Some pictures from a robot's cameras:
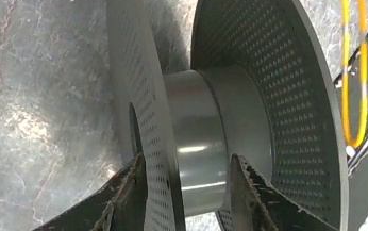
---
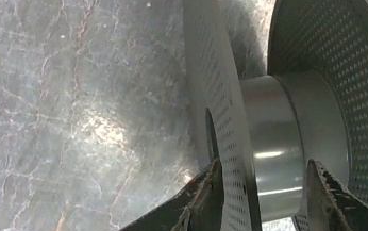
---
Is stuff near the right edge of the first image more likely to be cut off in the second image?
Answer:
yes
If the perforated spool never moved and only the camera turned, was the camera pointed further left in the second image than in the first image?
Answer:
yes
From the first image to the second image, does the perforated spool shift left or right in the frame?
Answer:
right
